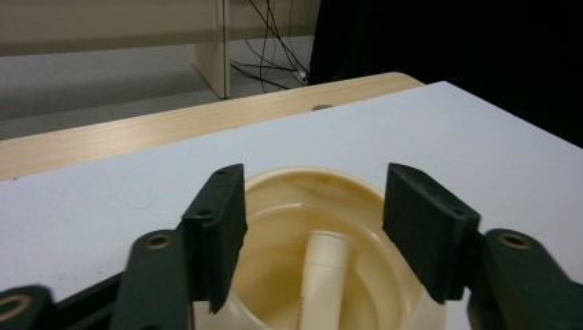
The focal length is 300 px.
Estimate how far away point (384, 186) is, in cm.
29.8
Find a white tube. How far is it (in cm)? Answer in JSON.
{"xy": [323, 275], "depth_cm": 15.4}
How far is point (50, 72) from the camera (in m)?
1.808
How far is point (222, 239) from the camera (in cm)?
7.1
